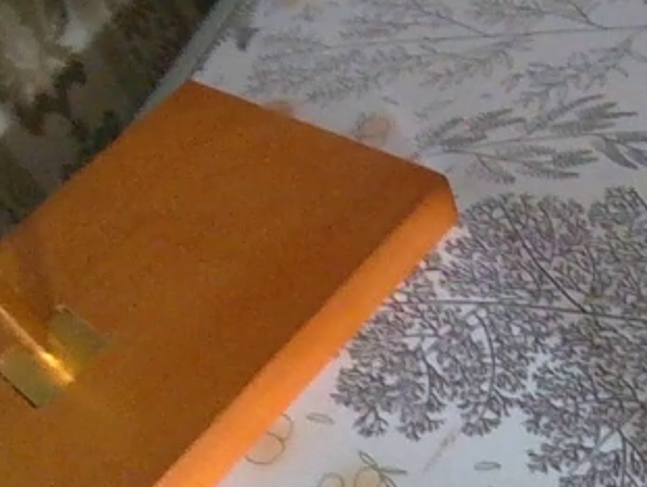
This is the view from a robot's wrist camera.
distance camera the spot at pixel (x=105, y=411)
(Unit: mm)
Around 205 millimetres.
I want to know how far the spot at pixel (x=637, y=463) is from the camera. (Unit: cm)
Around 17.0 centimetres.
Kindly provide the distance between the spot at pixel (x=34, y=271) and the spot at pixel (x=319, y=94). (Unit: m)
Roughly 0.118 metres.
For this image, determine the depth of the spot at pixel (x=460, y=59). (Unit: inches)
It's 11.4 inches away.
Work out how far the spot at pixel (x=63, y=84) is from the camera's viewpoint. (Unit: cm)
I'd estimate 38.5 centimetres.
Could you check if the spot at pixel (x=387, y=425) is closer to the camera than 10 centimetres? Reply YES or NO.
NO
